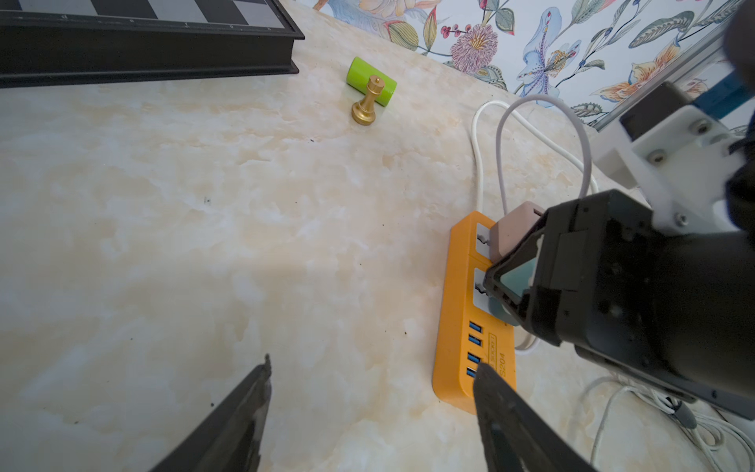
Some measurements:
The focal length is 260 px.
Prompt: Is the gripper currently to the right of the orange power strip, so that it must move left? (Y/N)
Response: N

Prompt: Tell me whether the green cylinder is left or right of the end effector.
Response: left

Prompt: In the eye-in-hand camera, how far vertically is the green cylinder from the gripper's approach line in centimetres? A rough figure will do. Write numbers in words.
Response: up ten centimetres

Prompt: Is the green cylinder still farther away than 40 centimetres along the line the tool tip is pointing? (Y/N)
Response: N

